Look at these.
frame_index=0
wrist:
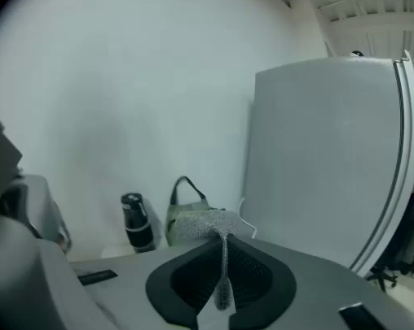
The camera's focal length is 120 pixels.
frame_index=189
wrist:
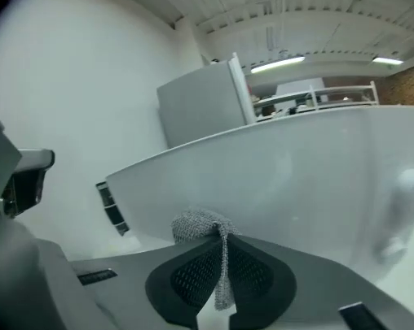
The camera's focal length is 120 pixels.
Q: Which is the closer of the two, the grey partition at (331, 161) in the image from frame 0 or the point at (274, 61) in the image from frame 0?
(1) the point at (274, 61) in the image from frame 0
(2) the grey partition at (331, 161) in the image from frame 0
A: 2
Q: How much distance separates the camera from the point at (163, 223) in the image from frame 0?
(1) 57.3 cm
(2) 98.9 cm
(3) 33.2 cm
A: 1
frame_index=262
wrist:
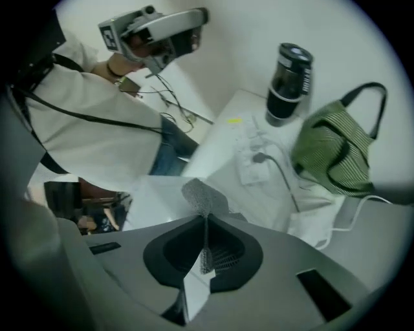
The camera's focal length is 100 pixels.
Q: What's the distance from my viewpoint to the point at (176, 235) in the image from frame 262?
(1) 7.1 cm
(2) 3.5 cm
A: 1
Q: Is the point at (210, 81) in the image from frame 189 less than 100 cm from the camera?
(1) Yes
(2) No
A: 1
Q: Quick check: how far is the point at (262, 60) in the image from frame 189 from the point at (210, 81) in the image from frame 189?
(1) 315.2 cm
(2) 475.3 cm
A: 1
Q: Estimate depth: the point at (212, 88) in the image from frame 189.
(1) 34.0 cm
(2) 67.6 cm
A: 2
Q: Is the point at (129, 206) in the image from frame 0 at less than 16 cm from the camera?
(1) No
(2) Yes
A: 1
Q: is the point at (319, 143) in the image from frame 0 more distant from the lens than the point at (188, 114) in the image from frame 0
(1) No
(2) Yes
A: 1
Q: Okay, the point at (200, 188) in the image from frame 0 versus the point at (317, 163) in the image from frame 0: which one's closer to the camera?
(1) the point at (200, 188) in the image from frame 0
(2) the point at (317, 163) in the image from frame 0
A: 2
